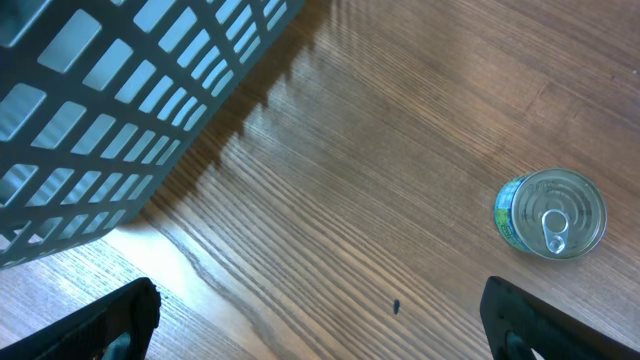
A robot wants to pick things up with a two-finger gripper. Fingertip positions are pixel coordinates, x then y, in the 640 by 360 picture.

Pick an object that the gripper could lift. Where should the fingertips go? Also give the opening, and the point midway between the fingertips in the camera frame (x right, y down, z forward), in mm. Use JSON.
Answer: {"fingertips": [[536, 163], [539, 264]], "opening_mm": 90, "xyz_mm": [194, 29, 287]}

